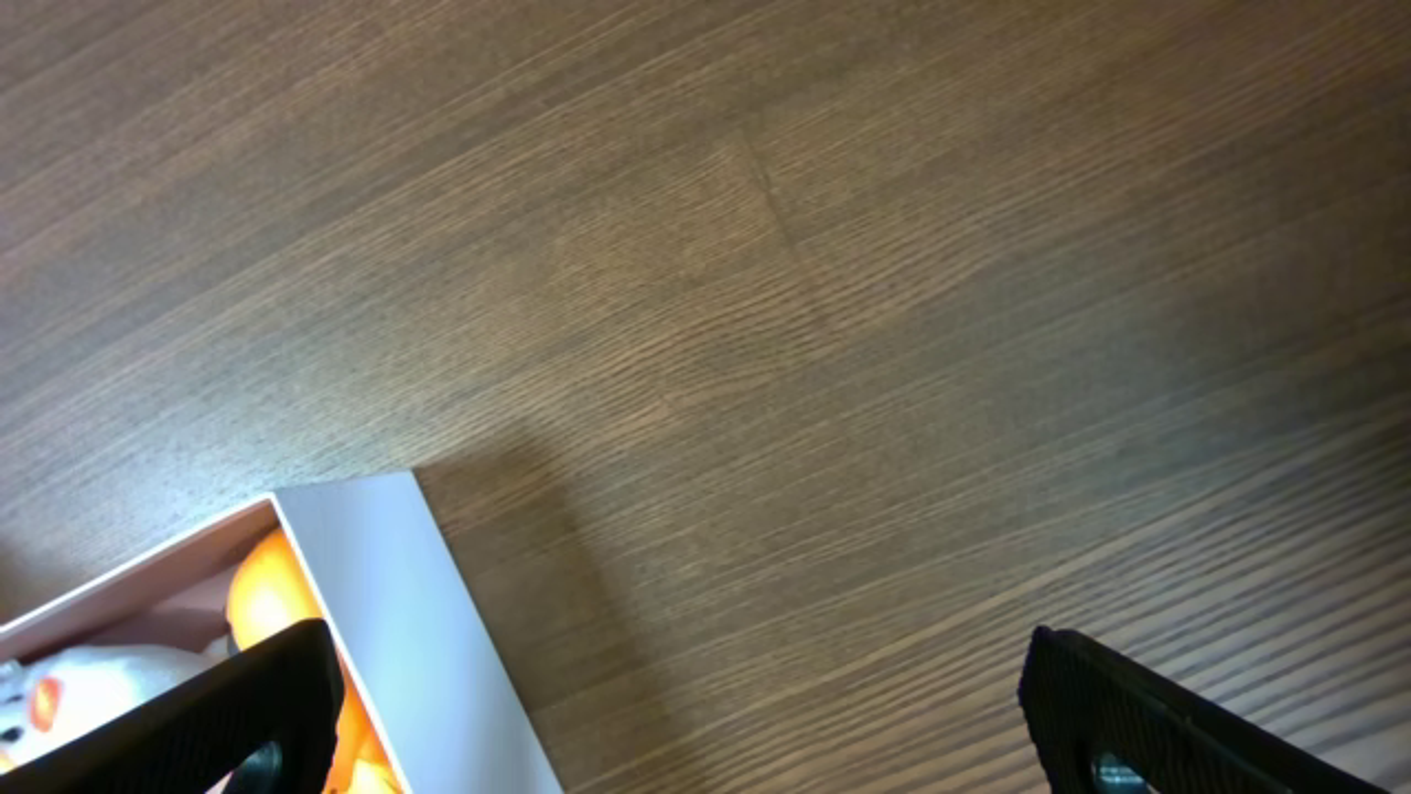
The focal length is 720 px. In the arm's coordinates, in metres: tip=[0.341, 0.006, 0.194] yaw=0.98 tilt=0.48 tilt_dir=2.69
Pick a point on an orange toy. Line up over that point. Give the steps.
Orange toy: pixel (272, 603)
Spot straight below the gripper: (737, 501)
Error right in the picture ≈ -0.164 m
Error up in the picture ≈ -0.033 m
Picture right, in the arm's axes = (cos(yaw), sin(yaw)) = (cos(0.98), sin(0.98)) = (0.557, 0.830)
Picture up, in the arm's axes = (-sin(yaw), cos(yaw)) = (-0.830, 0.557)
Move = error right · picture right + error up · picture up = -0.164 · (0.557, 0.830) + (-0.033) · (-0.830, 0.557) = (-0.064, -0.155) m
Target = tip + move = (0.341, 0.006) + (-0.064, -0.155) = (0.277, -0.149) m
Distance to move = √((-0.064)² + (-0.155)²) = 0.168 m
Lined up already (within 0.02 m)? 0.168 ≥ 0.02, so no
